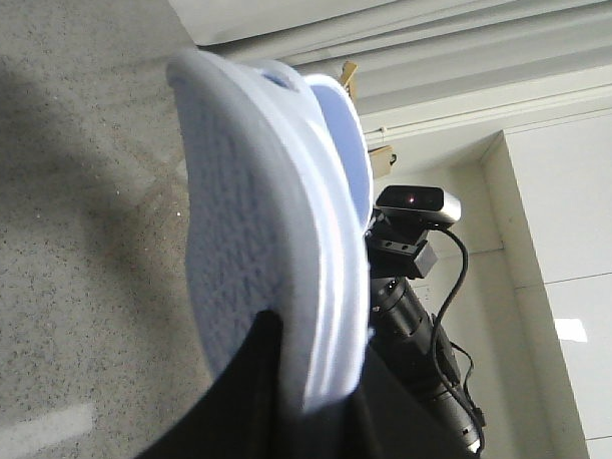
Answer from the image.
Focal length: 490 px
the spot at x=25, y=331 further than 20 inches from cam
no
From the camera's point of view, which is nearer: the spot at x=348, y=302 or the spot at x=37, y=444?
The spot at x=348, y=302, by the look of it.
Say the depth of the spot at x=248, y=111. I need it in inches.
That's 4 inches.
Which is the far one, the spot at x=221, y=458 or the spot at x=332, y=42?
The spot at x=332, y=42 is further away.
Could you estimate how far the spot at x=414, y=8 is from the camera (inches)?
Somewhere near 38 inches.
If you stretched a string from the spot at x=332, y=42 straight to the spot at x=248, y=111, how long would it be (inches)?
roughly 39 inches
